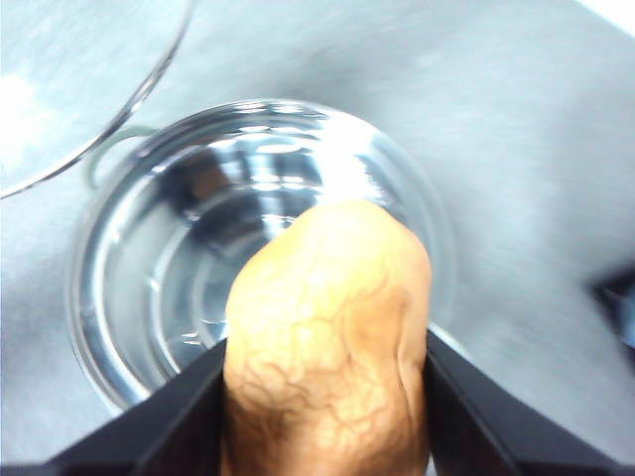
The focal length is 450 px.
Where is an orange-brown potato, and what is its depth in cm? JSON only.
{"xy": [327, 307], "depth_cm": 9.3}
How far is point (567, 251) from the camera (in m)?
0.431
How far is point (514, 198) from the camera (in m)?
0.452
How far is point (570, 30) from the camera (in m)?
0.529
